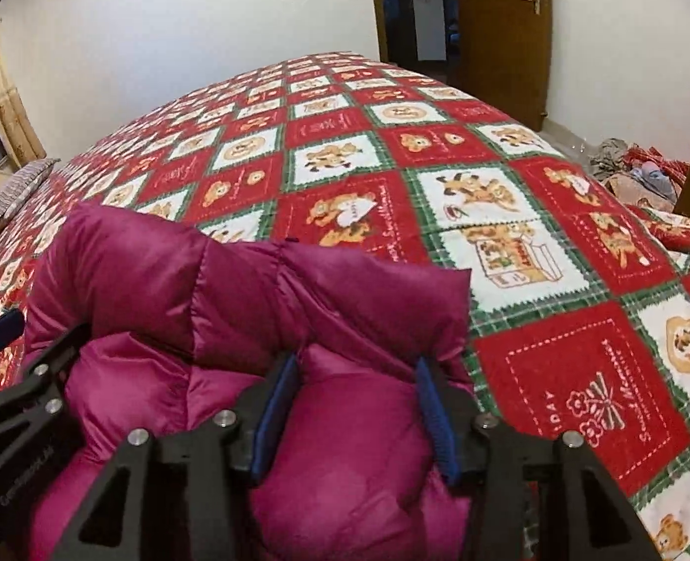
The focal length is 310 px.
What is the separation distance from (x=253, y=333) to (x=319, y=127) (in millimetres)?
290

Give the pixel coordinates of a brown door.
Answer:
(503, 21)

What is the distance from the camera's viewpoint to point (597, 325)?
0.377 ft

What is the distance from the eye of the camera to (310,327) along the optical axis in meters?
0.122

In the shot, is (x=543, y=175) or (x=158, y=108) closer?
(x=543, y=175)

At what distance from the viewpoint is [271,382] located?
0.093 meters

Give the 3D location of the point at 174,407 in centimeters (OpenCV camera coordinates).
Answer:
(-6.8, 5.0, 10.0)

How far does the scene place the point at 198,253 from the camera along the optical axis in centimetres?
11.6

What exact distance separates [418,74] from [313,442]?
0.651 meters

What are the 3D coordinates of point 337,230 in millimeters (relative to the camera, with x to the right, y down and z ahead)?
(-5, -32, 192)

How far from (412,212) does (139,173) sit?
0.410 meters

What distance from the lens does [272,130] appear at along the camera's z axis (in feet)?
1.150

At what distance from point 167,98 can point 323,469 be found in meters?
2.252

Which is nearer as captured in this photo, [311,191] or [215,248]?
[215,248]

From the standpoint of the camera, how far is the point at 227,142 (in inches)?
13.98

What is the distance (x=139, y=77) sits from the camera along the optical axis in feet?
4.299

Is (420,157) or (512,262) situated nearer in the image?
(512,262)

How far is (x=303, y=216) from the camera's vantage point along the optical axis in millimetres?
208
